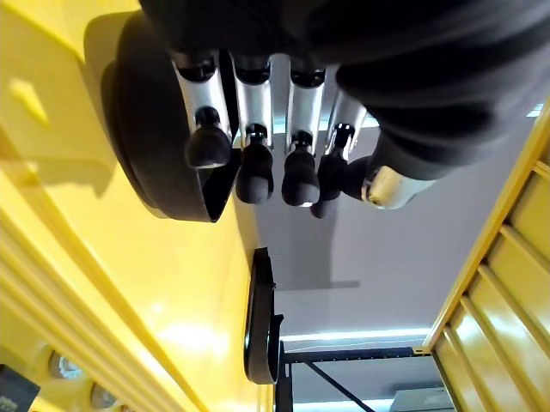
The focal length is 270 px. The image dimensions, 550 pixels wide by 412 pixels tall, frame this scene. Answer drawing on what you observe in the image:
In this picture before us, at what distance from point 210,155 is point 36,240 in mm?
80

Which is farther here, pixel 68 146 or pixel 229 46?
pixel 68 146

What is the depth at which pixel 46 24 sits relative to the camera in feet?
0.382

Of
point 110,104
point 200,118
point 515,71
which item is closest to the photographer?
point 515,71

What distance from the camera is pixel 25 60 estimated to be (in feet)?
0.349

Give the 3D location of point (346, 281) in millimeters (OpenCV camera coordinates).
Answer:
(248, 229, 1012)

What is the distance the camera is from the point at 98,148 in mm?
146

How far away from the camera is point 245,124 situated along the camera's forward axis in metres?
0.122

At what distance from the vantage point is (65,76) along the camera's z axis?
4.98 inches

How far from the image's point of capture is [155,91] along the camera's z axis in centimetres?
15.6

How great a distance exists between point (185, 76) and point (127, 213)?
108 mm

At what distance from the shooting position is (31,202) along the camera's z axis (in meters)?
0.108

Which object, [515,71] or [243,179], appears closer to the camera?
[515,71]

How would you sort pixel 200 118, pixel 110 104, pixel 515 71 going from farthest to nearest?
pixel 110 104 > pixel 200 118 > pixel 515 71

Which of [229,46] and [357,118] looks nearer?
[229,46]

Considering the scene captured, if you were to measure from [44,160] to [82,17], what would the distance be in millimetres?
83

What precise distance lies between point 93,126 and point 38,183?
0.047 meters

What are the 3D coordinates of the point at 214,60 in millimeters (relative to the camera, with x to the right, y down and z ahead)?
(-23, -56, 94)

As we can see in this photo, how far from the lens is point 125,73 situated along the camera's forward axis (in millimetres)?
157

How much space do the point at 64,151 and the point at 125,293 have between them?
0.277 ft

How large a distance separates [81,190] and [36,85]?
47 millimetres

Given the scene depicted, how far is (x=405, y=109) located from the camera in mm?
58

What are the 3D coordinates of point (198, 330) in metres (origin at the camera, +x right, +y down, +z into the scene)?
(-0.085, 0.113, 0.278)
